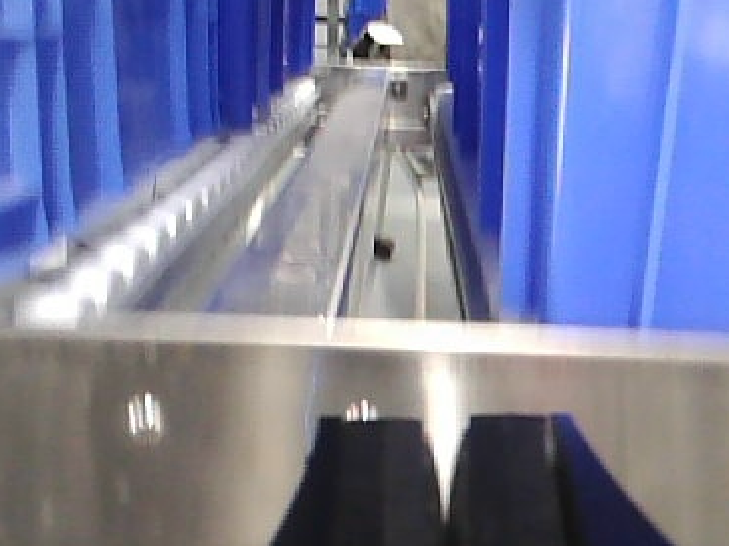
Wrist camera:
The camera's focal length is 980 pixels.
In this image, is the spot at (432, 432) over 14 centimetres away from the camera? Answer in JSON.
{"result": true}
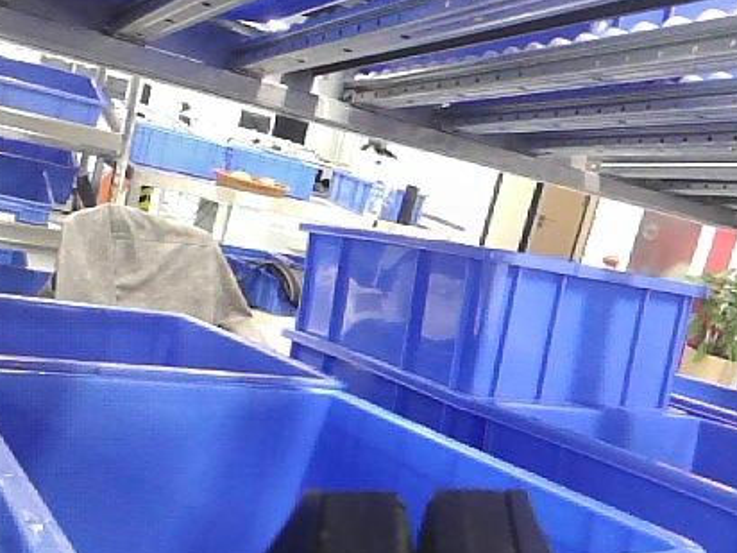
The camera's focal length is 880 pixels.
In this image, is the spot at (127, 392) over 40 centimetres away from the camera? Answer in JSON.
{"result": true}
